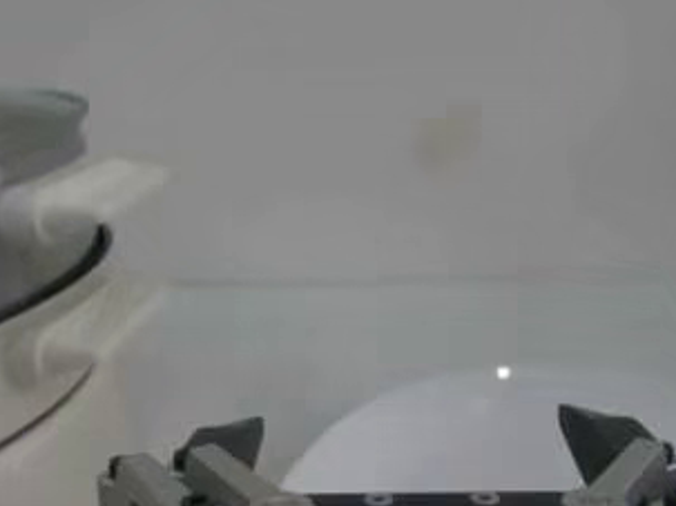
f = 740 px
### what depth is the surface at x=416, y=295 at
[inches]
27.3in

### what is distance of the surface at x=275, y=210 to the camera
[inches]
28.0in

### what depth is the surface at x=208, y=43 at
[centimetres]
66.2cm

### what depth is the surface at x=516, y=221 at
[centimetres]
70.2cm

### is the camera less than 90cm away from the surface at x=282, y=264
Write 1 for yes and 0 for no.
1

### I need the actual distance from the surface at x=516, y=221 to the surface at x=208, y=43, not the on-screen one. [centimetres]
32.9cm

